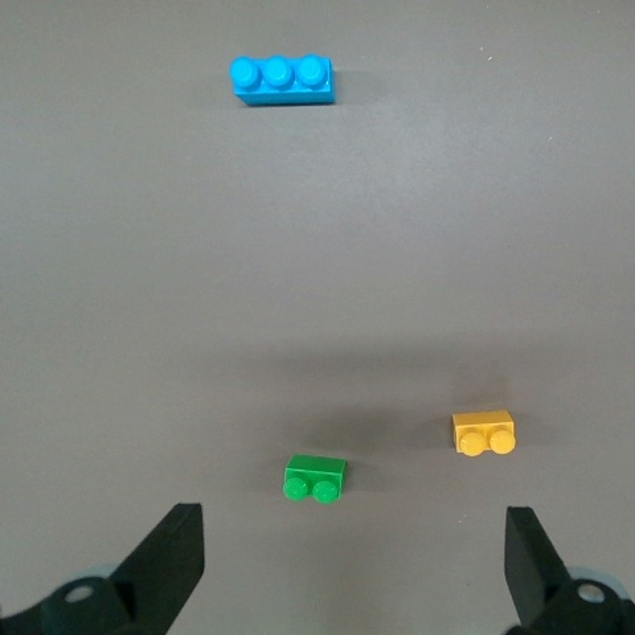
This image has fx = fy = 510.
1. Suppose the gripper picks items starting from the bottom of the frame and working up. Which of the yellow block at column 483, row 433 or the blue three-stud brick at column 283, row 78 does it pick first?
the yellow block
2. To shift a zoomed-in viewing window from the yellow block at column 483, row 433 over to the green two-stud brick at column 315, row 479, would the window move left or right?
left
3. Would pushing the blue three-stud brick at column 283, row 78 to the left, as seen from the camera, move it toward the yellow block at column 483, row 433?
no
